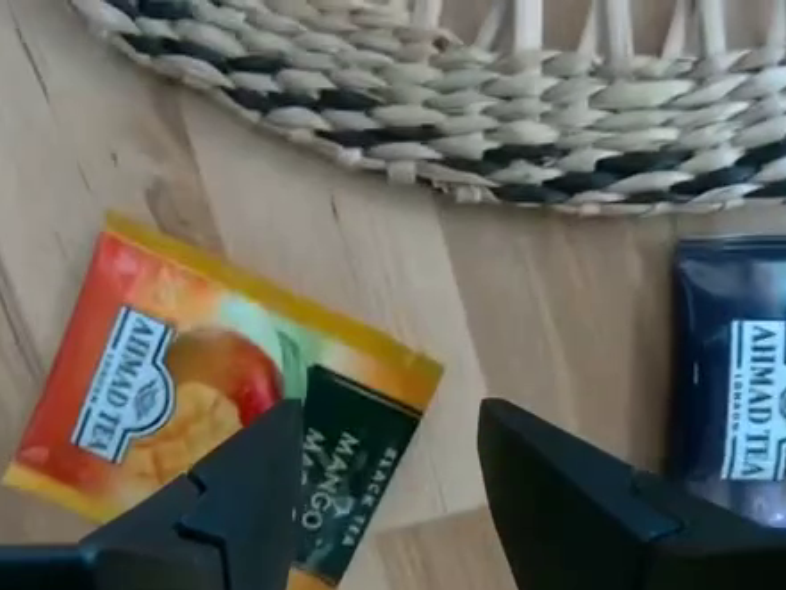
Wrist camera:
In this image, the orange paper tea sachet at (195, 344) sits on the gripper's left.
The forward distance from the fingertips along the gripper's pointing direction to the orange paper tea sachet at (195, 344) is 13 mm.
